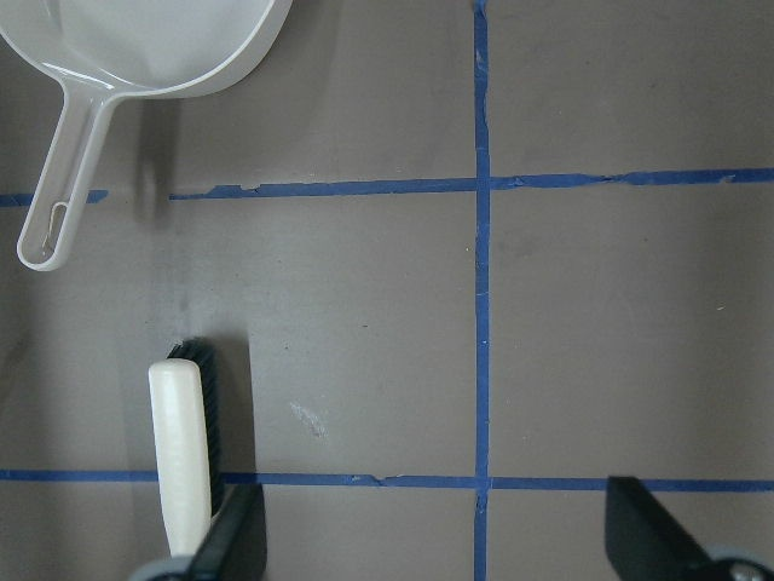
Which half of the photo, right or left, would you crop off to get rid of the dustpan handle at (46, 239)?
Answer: left
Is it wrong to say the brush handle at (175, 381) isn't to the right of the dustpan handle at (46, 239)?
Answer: yes
